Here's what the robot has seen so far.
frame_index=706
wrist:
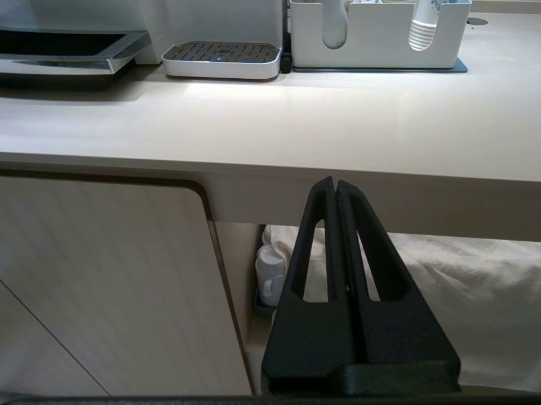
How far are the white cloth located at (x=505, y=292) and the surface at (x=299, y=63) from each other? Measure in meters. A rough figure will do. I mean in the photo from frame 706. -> ~0.57 m
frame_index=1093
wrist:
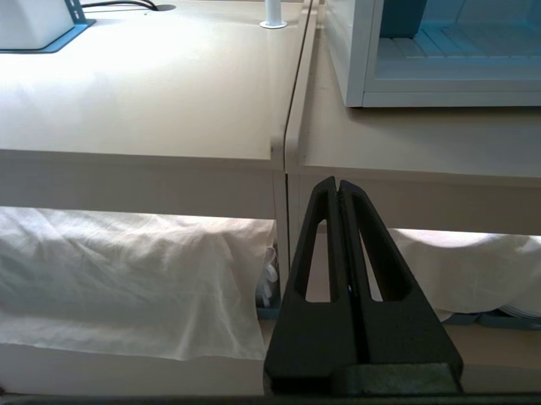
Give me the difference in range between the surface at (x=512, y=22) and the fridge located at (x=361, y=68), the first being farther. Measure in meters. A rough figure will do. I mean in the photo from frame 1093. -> I'd say 0.15 m.
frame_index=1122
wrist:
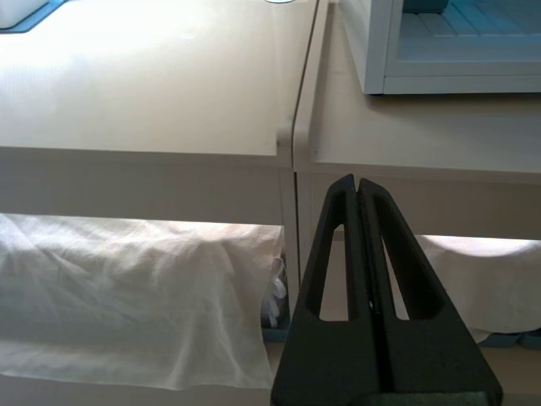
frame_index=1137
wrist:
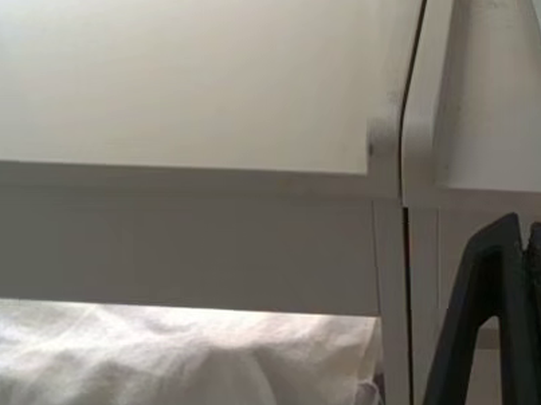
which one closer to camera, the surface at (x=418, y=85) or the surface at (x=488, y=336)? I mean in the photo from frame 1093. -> Should be the surface at (x=418, y=85).
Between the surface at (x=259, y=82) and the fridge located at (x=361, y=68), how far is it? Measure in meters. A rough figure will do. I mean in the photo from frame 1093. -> approx 0.18 m
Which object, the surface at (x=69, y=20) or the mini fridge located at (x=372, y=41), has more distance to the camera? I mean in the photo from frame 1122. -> Looks like the surface at (x=69, y=20).
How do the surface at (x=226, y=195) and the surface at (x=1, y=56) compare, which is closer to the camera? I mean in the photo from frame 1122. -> The surface at (x=226, y=195), I think.
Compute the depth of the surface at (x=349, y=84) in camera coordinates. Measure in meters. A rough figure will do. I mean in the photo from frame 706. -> Estimated at 0.58 m.
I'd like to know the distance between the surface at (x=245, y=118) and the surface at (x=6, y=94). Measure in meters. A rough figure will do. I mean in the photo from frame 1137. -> roughly 0.13 m
